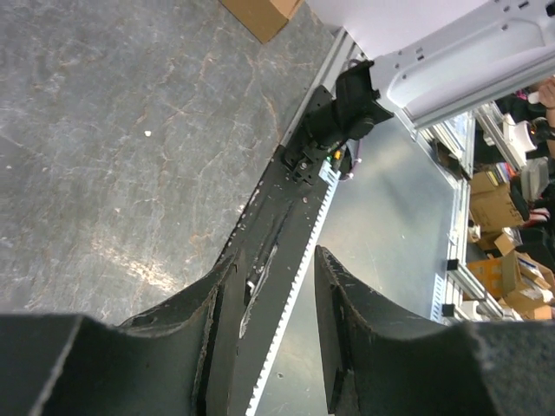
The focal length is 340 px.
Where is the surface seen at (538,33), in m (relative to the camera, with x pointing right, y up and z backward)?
(0.256, 0.175, -0.336)

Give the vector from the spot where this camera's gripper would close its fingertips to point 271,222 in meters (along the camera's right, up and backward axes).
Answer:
(-0.013, 0.000, -0.329)

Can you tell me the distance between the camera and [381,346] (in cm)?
4.8

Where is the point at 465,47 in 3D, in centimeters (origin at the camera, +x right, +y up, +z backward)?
(19.7, 17.4, -36.3)

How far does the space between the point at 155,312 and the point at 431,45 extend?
0.422 metres

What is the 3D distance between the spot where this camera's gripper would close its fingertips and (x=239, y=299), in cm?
2.8

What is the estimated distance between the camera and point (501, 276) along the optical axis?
2154 millimetres

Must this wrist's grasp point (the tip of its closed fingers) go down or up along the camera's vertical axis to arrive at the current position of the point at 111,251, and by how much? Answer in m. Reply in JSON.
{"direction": "down", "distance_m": 0.023}

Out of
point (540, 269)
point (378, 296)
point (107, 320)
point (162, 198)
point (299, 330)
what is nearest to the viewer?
point (378, 296)

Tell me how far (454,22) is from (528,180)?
9.033 ft

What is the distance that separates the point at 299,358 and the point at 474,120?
1.071 m

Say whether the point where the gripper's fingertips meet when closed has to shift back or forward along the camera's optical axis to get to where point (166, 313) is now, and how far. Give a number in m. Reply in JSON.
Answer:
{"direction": "back", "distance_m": 0.073}

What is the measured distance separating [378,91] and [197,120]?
236mm

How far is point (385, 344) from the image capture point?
4.6 centimetres

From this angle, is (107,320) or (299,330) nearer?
(107,320)

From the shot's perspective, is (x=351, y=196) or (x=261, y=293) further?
(x=351, y=196)

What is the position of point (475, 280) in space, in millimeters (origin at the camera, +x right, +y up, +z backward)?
(455, -169, -797)

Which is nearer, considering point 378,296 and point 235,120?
point 378,296

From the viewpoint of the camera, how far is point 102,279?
327 mm

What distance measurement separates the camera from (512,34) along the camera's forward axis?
342mm

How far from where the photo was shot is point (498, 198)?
2460 millimetres

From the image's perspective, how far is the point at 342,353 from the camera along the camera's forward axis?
0.078 meters

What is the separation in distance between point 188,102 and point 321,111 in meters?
0.205

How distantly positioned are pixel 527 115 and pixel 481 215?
59.20 inches

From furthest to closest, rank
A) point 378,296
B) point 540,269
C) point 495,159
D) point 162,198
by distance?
point 540,269 → point 495,159 → point 162,198 → point 378,296

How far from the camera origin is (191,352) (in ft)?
0.213

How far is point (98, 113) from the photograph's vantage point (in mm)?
360
